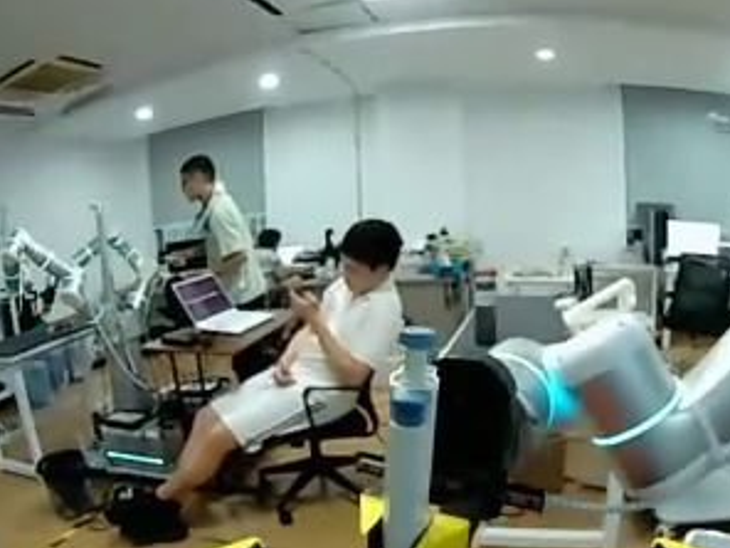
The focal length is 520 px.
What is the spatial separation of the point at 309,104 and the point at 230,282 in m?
3.098

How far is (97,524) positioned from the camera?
2.004m

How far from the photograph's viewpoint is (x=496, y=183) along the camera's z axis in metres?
4.887

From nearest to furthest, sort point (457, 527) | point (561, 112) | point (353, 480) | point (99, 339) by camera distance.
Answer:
point (457, 527)
point (353, 480)
point (99, 339)
point (561, 112)

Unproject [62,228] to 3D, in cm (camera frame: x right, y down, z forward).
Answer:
(-323.1, -59.7, 491.5)

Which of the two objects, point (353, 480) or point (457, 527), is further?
point (353, 480)

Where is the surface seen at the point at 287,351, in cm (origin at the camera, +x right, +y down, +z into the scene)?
(-32.3, 31.3, 213.2)

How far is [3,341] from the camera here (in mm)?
2728

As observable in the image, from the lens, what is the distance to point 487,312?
1689 millimetres

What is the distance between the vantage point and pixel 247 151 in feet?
18.450

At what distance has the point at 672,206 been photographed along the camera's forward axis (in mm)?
4488

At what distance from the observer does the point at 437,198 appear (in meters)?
4.887

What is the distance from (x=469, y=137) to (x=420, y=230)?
1.041m

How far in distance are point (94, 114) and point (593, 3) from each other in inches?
168.40

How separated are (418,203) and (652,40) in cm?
259.2

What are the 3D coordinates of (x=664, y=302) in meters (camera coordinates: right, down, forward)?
(2.501, 0.178, 3.894)

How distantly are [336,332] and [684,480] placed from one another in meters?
1.704

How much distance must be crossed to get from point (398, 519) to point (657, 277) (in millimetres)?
4311

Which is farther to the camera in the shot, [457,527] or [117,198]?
[117,198]

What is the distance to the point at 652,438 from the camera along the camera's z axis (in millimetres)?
397

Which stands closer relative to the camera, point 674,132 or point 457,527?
point 457,527

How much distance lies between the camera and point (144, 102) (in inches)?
174.08

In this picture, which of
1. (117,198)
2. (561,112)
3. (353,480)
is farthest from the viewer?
(117,198)
